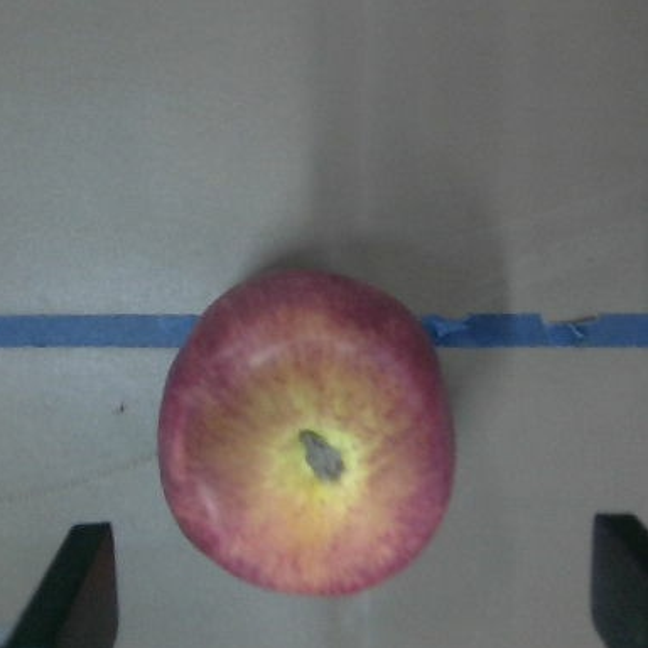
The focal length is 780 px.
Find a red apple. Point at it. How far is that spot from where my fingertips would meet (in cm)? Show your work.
Where the fingertips would meet: pixel (348, 535), depth ≈ 16.0 cm
Red apple: pixel (307, 448), depth ≈ 17.0 cm
Forward = object depth − fingertip depth = 17.0 − 16.0 = 1.0 cm
Right of the fingertips ≈ -0.8 cm
Down from the fingertips ≈ -1.5 cm
Distance = √(forward² + right² + down²) = √(1.0² + (-0.8)² + (-1.5)²) = 2.0 cm
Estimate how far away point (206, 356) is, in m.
0.179
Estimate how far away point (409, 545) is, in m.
0.172
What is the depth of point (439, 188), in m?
0.220
